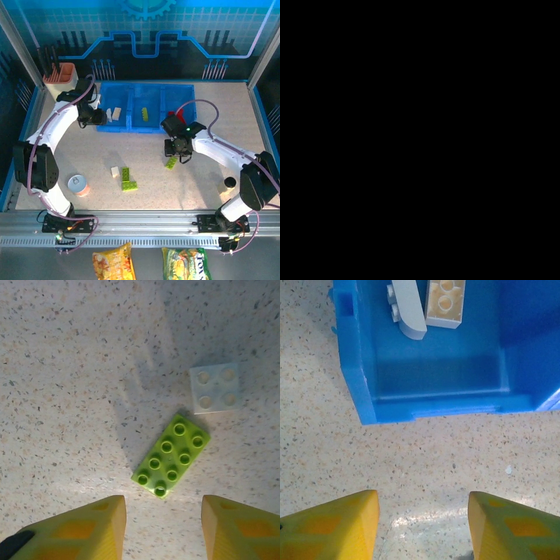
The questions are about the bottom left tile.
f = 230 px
1. does the gripper's pointing line pass within 13 mm of the lime green brick at (170,455)
(yes/no)
no
2. Which direction and how far sideways to align the fingertips with the white brick at (215,386)?
35 mm to the right
3. I need the approach-axis distance from the fingertips to the lime green brick at (170,455).
75 mm
4. how much further forward from the fingertips to the white brick at (215,386)
78 mm
